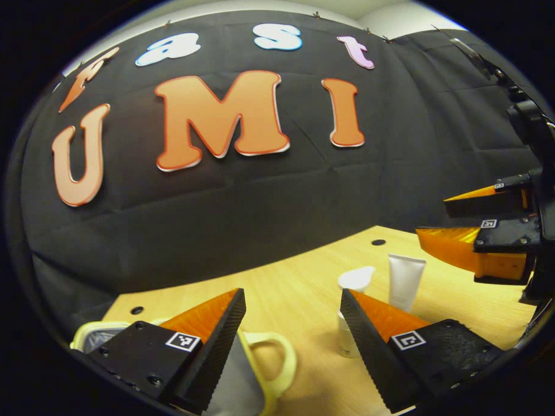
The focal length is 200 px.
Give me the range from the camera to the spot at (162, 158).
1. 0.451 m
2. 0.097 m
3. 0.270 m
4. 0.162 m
1. 0.451 m

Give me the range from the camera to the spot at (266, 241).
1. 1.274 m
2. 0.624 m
2. 0.624 m

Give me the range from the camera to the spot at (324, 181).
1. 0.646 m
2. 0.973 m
1. 0.646 m

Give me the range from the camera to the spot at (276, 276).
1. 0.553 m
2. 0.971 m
1. 0.553 m

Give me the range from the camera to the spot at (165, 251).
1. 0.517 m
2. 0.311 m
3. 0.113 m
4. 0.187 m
1. 0.517 m

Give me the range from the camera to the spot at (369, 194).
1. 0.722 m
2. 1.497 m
1. 0.722 m

